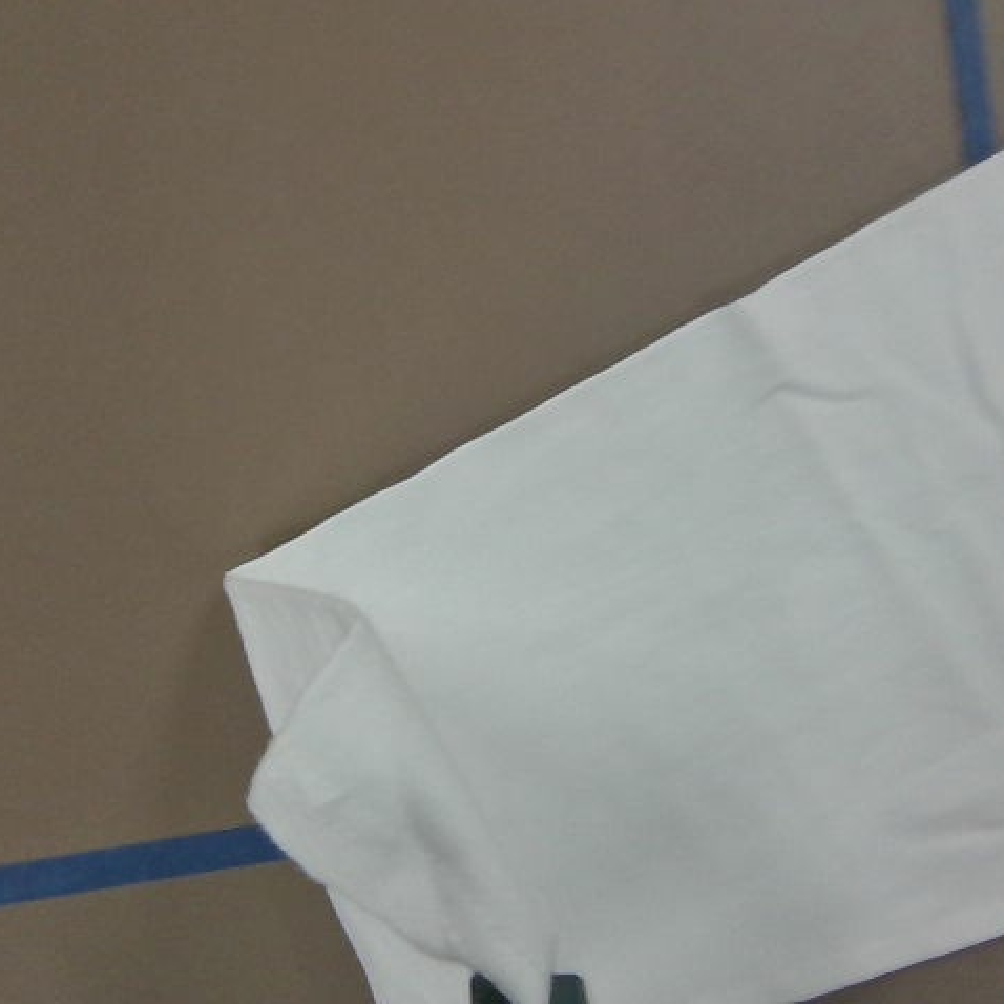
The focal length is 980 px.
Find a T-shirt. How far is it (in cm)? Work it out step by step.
Location: (713, 689)
Opposite edges: (638, 354), (960, 946)
Apparent size = √((960 - 638)² + (946 - 354)²) = 674 px
Physical size ≈ 18.0 cm
Depth = focal length × physical size / apparent size = 980 × 18.0 / 674 = 26.2 cm
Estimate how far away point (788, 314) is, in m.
0.263
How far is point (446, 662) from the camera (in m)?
0.252
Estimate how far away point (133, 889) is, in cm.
24.7
